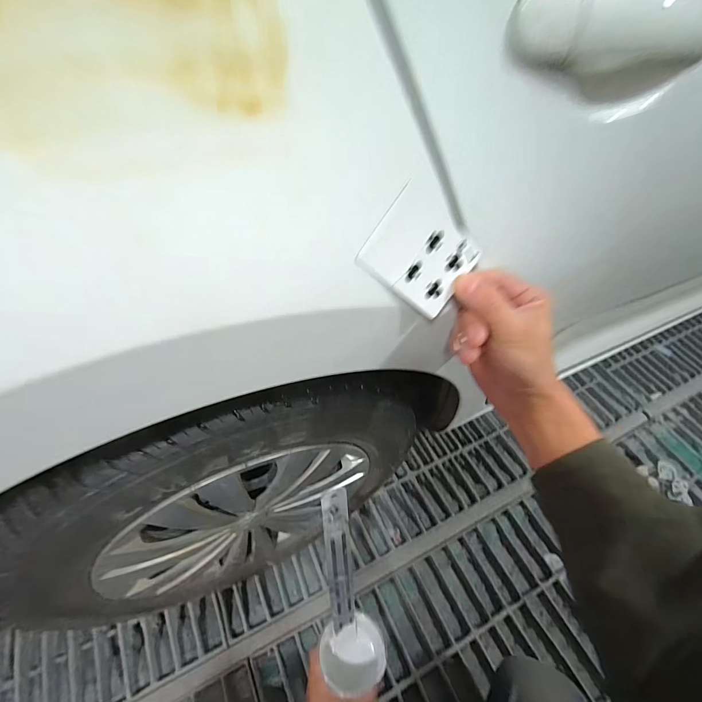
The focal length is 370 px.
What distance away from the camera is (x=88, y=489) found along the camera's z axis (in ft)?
1.01

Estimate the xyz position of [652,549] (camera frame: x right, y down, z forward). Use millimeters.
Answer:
(193, 127, 235)

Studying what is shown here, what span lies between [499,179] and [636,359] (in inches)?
27.74

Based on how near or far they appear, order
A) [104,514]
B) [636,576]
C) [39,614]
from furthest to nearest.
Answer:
[39,614], [104,514], [636,576]

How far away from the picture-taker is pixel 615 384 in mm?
1072

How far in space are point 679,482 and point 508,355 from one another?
0.72 meters

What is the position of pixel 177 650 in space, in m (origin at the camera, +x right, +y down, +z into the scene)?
(-0.320, 0.553, 0.676)

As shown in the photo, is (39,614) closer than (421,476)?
Yes

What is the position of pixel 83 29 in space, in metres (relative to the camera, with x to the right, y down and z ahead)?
(-0.092, -0.110, 0.126)

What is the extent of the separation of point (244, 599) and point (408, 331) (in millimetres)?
730

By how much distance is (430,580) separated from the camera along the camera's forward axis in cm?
75.8

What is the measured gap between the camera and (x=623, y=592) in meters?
0.23

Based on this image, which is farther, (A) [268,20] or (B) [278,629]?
(B) [278,629]

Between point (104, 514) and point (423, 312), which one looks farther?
point (104, 514)

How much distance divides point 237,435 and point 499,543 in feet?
2.38

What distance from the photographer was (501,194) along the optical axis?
1198mm

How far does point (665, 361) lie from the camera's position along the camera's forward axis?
1137mm

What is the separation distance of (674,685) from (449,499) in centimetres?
67.6

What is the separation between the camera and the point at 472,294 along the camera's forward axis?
25.3cm

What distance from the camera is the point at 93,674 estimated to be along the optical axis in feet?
2.13

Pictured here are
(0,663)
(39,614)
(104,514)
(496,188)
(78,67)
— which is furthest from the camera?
(496,188)

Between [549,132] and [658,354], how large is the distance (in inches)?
29.73

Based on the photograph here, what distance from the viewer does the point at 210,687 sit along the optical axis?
2.089 ft
